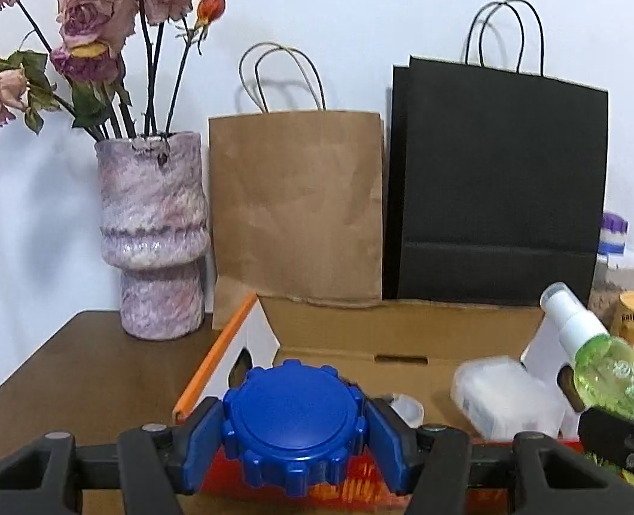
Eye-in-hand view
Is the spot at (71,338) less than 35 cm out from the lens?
No
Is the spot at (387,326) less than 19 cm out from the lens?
No
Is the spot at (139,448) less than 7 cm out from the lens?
No
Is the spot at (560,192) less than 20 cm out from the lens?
No
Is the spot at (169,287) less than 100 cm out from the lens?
Yes
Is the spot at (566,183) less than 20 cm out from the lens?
No
